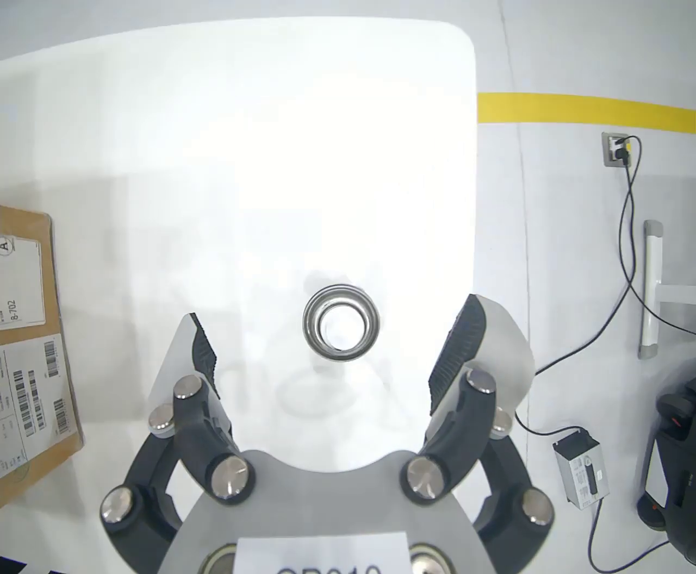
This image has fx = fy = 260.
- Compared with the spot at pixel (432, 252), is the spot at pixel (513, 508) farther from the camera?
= no
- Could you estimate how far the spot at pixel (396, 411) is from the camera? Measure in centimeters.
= 24.8
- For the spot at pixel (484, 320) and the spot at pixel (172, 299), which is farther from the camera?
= spot at pixel (172, 299)
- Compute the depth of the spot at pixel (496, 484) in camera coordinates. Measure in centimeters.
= 7.2
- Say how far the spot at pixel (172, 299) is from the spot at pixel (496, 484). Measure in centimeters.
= 26.2
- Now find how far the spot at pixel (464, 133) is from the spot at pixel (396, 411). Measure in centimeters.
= 26.6
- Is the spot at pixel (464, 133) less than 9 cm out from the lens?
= no
